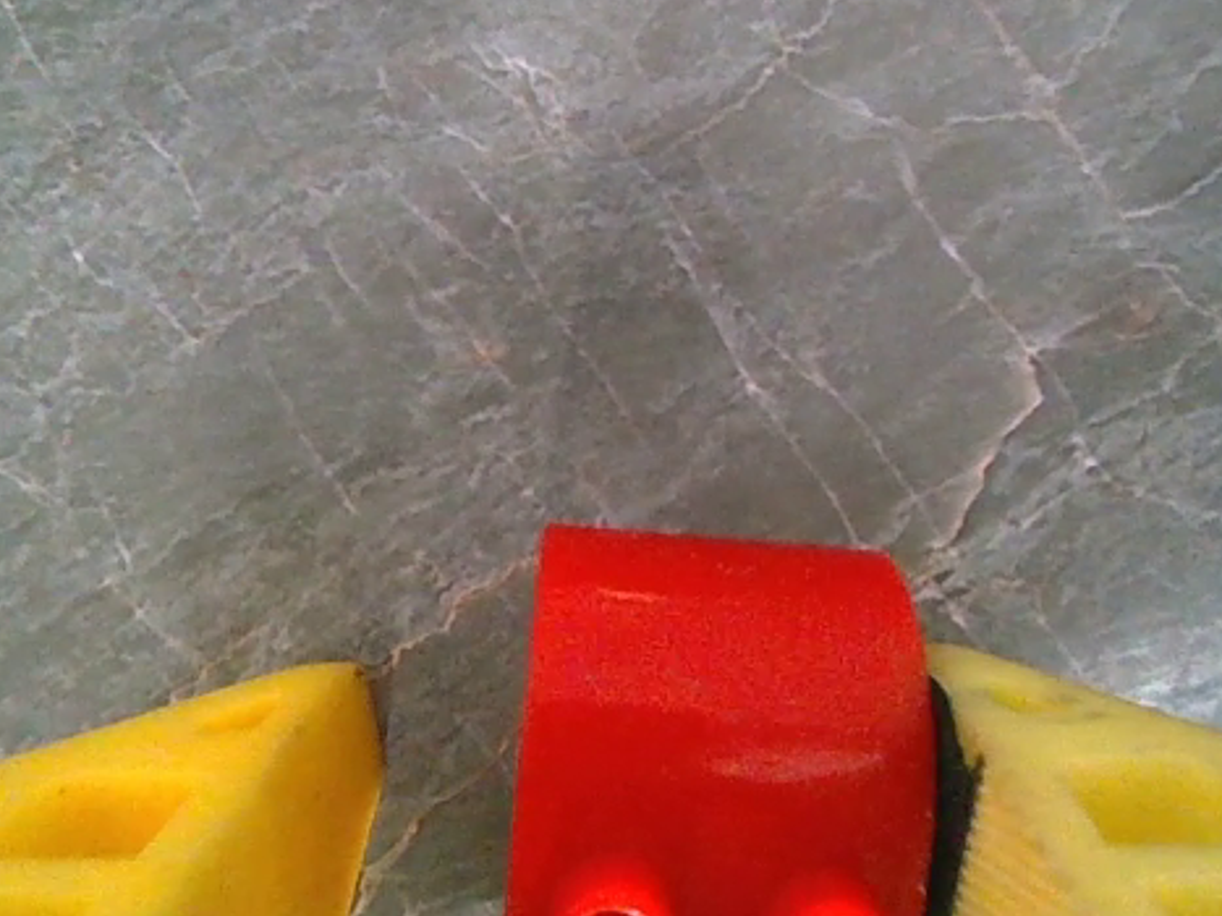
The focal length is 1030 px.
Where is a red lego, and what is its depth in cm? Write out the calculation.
Pixel: (728, 778)
Edges: (522, 735), (932, 769)
Span in the image = √((932 - 522)² + (769 - 735)²) = 411 px
Real span ≈ 3.1 cm
Distance = focal length · real span / span in the image = 1030 · 3.1 / 411 = 7.8 cm
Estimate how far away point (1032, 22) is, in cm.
9.1
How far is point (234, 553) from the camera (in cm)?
9.2
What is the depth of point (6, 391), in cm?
9.0
